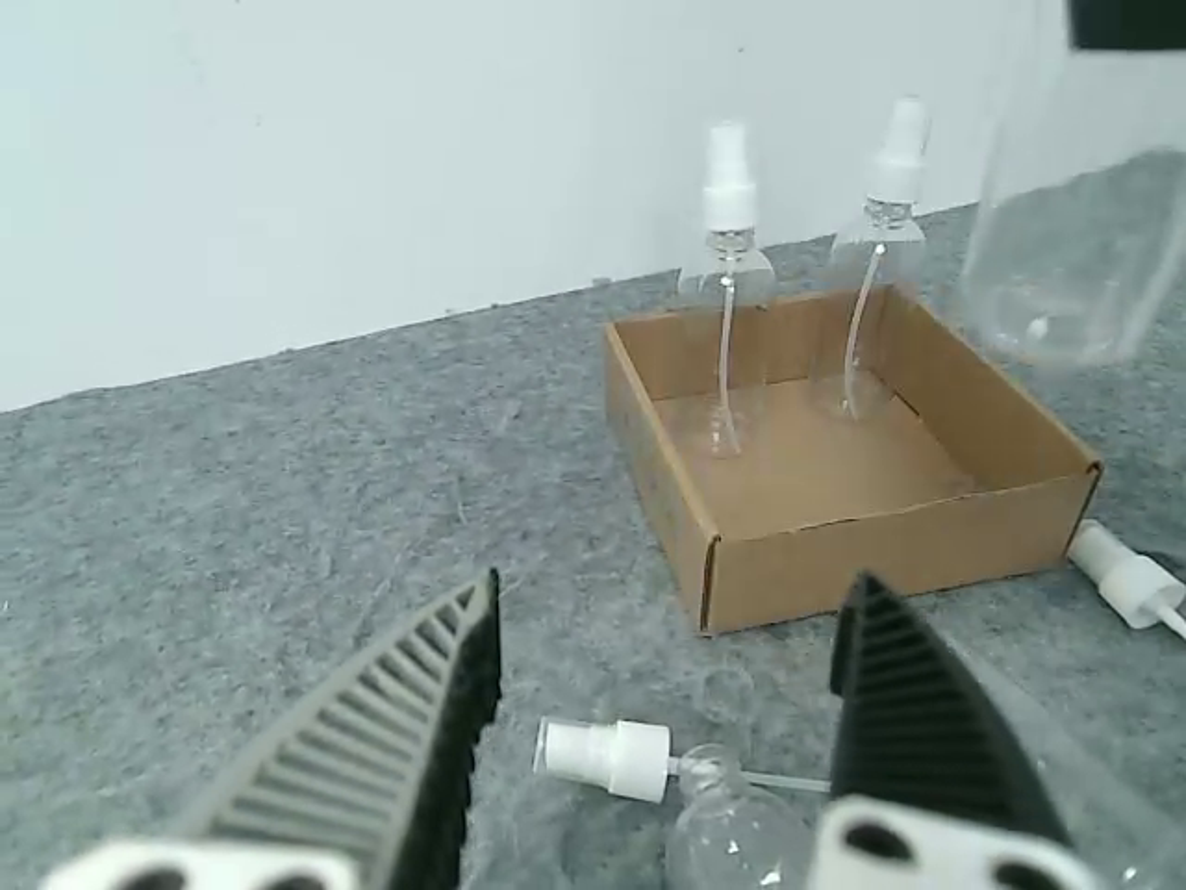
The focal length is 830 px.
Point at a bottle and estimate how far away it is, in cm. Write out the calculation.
Position in the image: (879, 251)
Endpoints: (836, 413), (916, 99)
Size in the image = √((916 - 836)² + (413 - 99)²) = 324 px
Actual size ≈ 15.2 cm
Distance = focal length × actual size / size in the image = 830 × 15.2 / 324 = 38.9 cm
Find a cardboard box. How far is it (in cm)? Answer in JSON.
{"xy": [797, 542], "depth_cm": 29.5}
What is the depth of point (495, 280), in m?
0.527
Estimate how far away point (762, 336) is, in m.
0.434
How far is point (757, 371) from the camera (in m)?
0.436
